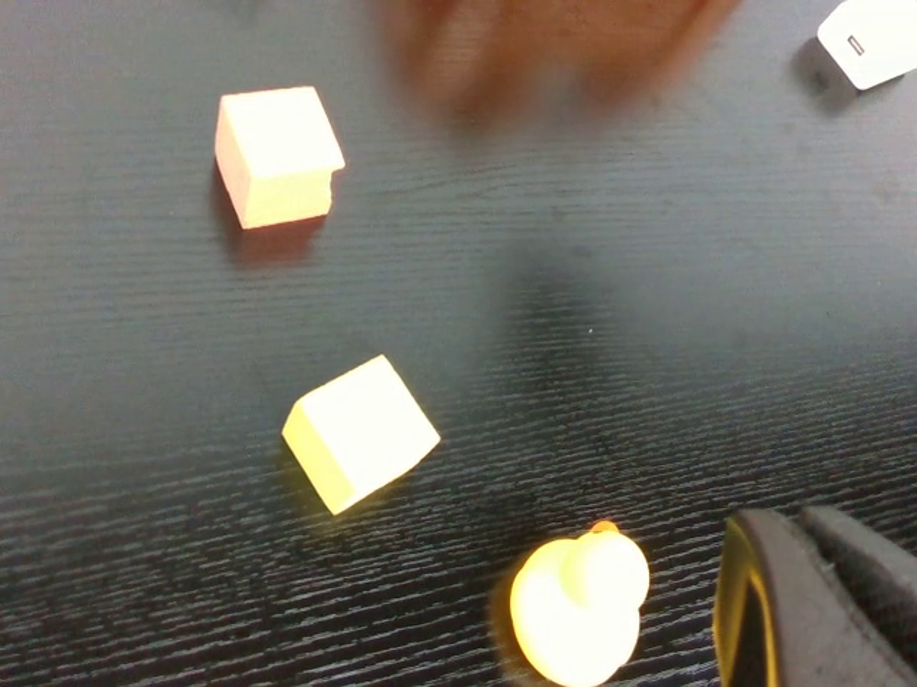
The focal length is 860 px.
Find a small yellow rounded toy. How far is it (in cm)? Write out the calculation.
Pixel: (578, 608)
Edge pixels: (511, 589), (639, 616)
Apparent size = √((639 − 511)² + (616 − 589)²) = 131 px
Physical size ≈ 4.5 cm
Distance = focal length × physical size / apparent size = 860 × 4.5 / 131 = 29.5 cm
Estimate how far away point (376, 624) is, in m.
0.30
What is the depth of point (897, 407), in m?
0.42
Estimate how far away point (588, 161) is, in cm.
43.4
